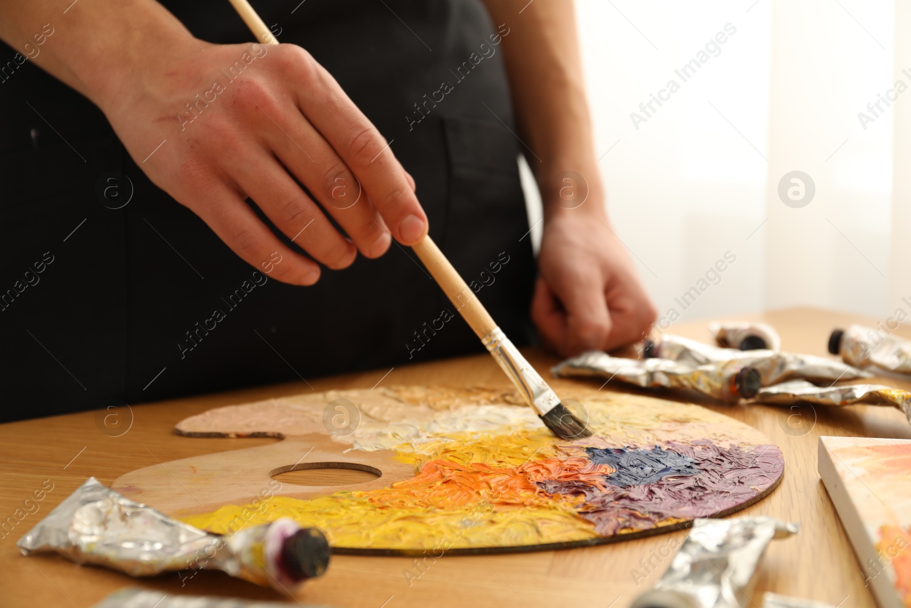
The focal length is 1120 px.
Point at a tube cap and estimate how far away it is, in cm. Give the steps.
Location: (305, 553)
Edge pixels: (294, 580), (315, 529)
Size in the image = sqrt((315 - 294)^2 + (580 - 529)^2) = 55 px
True size ≈ 1.9 cm
Depth = focal length * true size / size in the image = 1120 * 1.9 / 55 = 38.7 cm
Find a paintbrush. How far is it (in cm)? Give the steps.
Location: (500, 346)
Edge pixels: (418, 243), (575, 437)
Size in the image = sqrt((575 - 418)^2 + (437 - 243)^2) = 250 px
True size ≈ 12.8 cm
Depth = focal length * true size / size in the image = 1120 * 12.8 / 250 = 57.3 cm
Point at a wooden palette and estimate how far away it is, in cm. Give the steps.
Location: (464, 469)
Edge pixels: (113, 487), (783, 469)
Size in the image = sqrt((783 - 113)^2 + (487 - 469)^2) = 670 px
True size ≈ 30.2 cm
Depth = focal length * true size / size in the image = 1120 * 30.2 / 670 = 50.5 cm
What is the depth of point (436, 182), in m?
0.729
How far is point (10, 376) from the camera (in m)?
0.632
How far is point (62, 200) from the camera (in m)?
0.626
